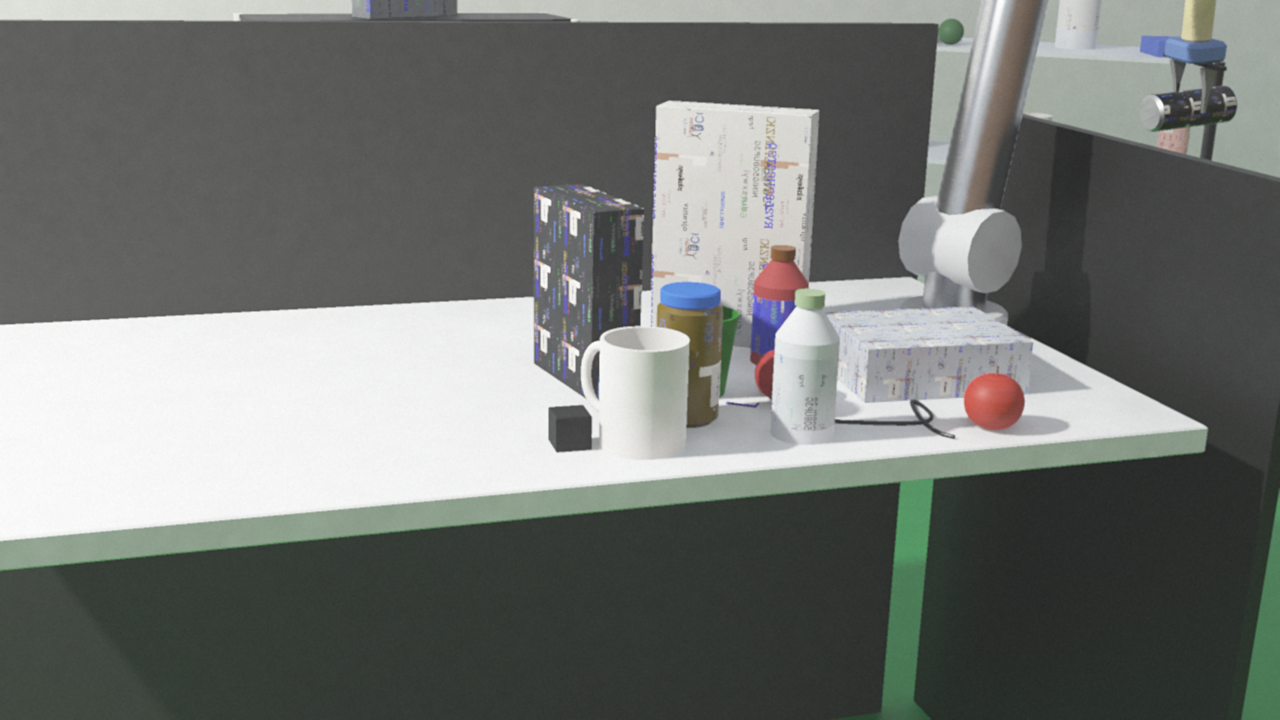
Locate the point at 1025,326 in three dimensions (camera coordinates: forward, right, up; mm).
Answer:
(2038, 541, 47)

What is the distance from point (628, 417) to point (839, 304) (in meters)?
0.682

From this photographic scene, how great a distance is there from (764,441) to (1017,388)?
27.3 cm

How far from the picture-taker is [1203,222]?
1667 mm

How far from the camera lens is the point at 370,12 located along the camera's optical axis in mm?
2668

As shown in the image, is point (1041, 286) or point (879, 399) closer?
point (879, 399)

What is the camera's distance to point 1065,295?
76.37 inches

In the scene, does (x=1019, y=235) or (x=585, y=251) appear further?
(x=1019, y=235)

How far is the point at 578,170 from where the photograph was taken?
6.498ft

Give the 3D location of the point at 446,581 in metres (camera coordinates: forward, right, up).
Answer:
(2.099, -0.280, -0.320)

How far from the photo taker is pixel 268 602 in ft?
6.651

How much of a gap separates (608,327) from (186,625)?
0.833m

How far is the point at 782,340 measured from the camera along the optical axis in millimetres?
1460

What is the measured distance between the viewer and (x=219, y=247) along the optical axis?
73.53 inches

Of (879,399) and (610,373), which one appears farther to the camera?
(879,399)

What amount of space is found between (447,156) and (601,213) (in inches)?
18.16

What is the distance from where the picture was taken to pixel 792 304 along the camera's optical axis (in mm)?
1700
